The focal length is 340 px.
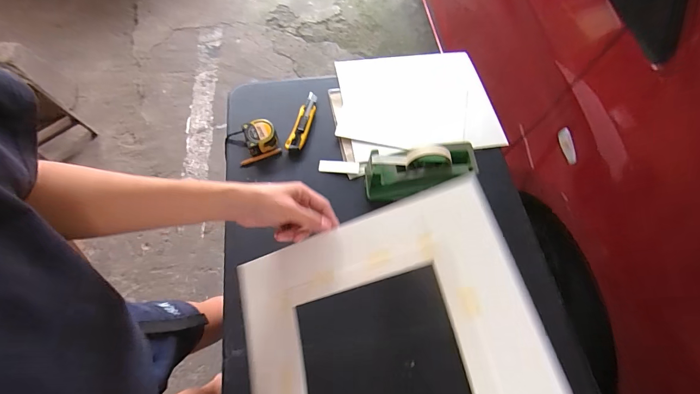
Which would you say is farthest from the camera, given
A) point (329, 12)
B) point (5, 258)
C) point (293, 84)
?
point (329, 12)

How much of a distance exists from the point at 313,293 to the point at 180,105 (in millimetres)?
1591

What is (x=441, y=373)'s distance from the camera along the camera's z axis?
538mm

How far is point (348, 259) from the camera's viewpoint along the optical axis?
452 millimetres

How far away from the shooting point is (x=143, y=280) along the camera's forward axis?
130.1cm

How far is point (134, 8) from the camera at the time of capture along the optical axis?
2039 mm

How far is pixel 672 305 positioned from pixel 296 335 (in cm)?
136.4

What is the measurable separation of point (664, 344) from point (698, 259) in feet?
0.99

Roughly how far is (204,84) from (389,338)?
1.68m

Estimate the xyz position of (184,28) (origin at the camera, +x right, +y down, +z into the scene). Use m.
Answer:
(-0.974, -0.993, 2.015)

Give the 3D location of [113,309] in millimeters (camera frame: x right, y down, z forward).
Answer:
(-273, 129, 394)

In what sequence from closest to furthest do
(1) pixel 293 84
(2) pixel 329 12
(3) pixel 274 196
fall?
(3) pixel 274 196 < (1) pixel 293 84 < (2) pixel 329 12

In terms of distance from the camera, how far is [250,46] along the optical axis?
2025 mm

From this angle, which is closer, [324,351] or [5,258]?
[5,258]

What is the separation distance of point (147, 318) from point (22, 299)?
336 mm

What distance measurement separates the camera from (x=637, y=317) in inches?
47.53

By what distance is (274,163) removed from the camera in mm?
727

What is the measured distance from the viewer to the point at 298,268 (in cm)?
48.2

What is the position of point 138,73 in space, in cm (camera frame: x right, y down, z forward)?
(-110.9, -64.5, 179.3)

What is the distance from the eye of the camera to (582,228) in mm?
1302

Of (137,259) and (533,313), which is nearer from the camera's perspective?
(533,313)

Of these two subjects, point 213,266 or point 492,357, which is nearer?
point 492,357

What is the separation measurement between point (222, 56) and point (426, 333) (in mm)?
1809
